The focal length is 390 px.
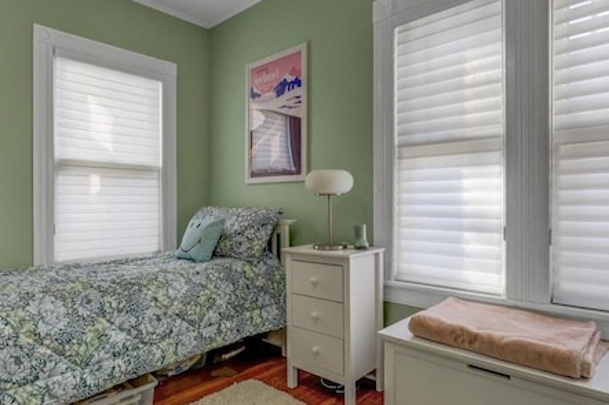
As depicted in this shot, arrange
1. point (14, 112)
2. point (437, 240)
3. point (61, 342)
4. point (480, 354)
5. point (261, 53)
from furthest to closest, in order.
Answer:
1. point (261, 53)
2. point (14, 112)
3. point (437, 240)
4. point (61, 342)
5. point (480, 354)

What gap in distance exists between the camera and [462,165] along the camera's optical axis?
6.75ft

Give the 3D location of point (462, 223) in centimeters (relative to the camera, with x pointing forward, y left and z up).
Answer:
(205, -83, -11)

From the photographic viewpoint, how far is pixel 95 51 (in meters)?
2.88

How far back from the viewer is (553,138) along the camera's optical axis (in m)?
1.75

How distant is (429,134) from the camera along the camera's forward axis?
2162 millimetres

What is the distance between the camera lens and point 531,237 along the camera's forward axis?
71.0 inches

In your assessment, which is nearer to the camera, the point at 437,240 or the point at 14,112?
the point at 437,240

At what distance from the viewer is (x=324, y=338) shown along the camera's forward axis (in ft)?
7.10

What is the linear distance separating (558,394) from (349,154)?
1.65 meters

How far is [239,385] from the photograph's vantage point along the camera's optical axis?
2.32 m

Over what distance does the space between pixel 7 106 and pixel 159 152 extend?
1.07 meters

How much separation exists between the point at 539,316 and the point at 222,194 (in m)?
2.58

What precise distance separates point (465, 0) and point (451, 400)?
190 cm

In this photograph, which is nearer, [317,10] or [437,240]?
[437,240]

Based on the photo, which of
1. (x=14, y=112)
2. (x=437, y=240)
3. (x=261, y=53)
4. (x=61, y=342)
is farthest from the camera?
(x=261, y=53)

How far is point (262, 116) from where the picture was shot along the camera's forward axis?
312 cm

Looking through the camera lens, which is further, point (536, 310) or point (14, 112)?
point (14, 112)

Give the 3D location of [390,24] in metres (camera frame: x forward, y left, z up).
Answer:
(2.29, -0.51, 1.06)

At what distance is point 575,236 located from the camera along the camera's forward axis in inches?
67.4

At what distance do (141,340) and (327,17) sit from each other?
91.0 inches

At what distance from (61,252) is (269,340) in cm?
159

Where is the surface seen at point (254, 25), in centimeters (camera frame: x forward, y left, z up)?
(319, 42, 147)
